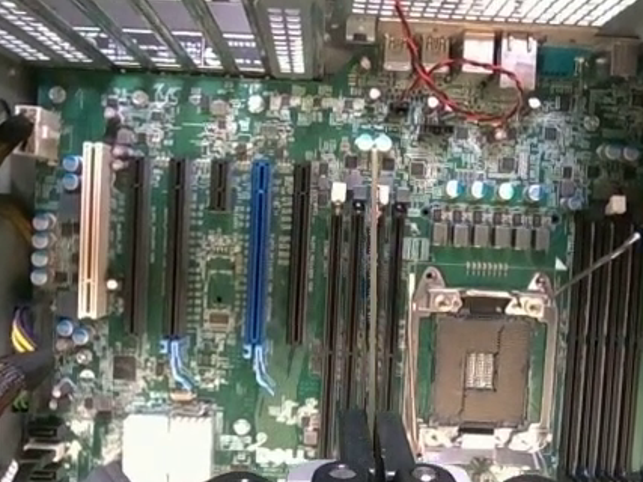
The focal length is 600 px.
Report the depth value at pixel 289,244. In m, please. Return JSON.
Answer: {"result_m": 0.294}
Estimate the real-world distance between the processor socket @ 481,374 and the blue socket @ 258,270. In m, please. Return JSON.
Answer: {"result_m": 0.124}
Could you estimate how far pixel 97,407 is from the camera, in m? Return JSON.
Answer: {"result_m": 0.296}
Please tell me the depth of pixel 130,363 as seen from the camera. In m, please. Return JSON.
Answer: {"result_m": 0.297}
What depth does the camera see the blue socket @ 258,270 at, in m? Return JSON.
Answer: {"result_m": 0.290}
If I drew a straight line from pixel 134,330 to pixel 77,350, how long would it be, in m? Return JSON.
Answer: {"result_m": 0.036}
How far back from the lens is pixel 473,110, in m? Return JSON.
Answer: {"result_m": 0.298}
